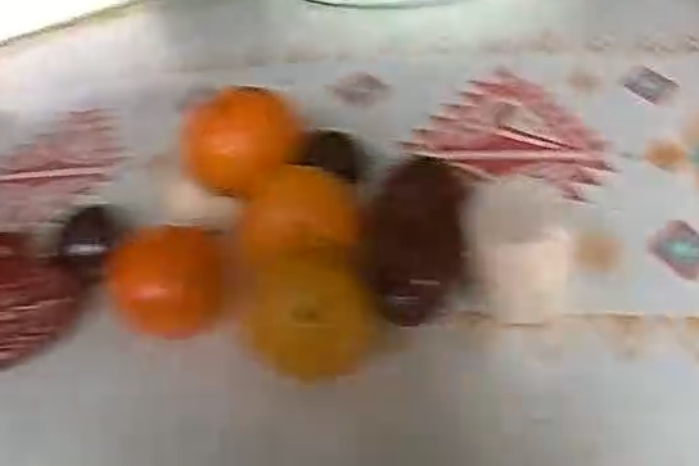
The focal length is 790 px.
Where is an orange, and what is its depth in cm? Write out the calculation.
Position in the image: (237, 136)
Opposite edges: (190, 174), (286, 100)
Size in pixels = sqrt((286 - 190)^2 + (174 - 100)^2) = 121 px
Actual size: about 3.6 cm
Depth = focal length * actual size / size in pixels = 790 * 3.6 / 121 = 23.5 cm
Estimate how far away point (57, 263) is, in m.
0.243
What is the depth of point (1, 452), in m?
0.227
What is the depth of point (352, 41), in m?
0.334
